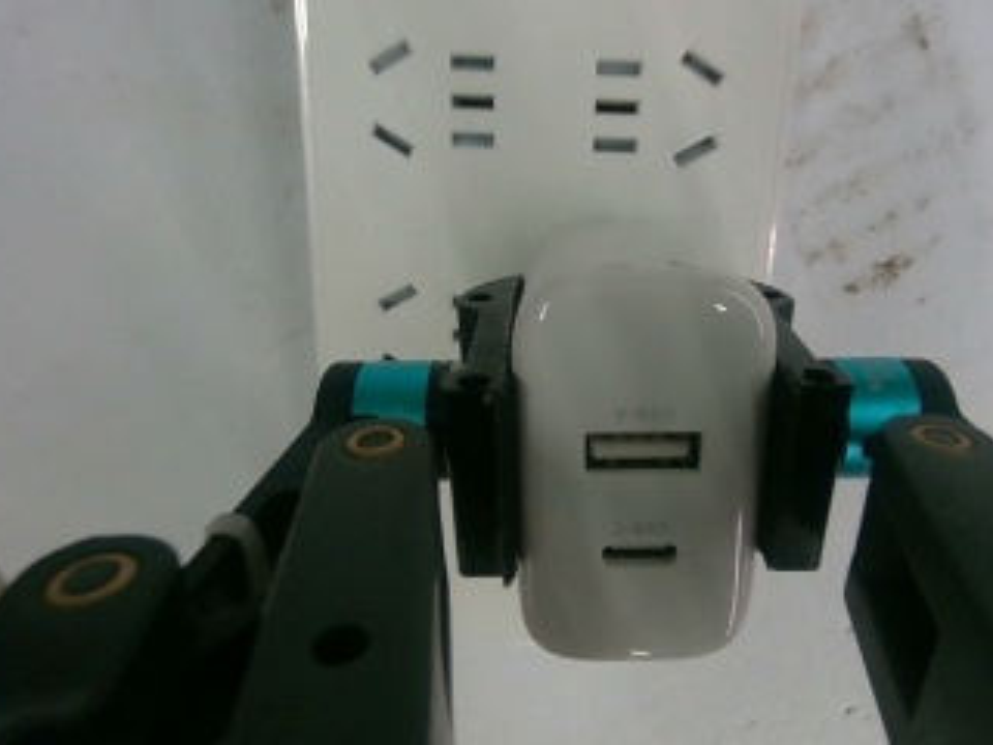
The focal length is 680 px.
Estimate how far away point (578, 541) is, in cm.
9.4
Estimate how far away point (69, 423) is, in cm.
16.8
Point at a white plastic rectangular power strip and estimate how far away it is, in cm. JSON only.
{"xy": [516, 119], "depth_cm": 11.8}
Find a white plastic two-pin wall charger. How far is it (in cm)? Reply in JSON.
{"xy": [643, 333], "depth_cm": 8.4}
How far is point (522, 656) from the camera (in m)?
0.186
